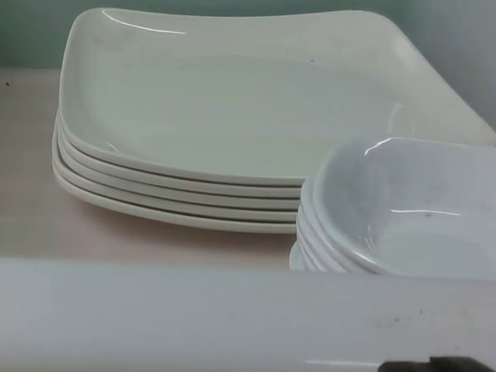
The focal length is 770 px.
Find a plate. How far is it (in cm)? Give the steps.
Location: (207, 99)
Endpoints: (59, 96), (462, 100)
Apparent size = sqrt((462 - 59)^2 + (100 - 96)^2) = 403 px
Actual size: about 23.5 cm
Distance = focal length * actual size / apparent size = 770 * 23.5 / 403 = 44.9 cm
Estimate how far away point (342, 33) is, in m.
0.539
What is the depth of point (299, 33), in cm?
54.1
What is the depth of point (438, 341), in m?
0.135
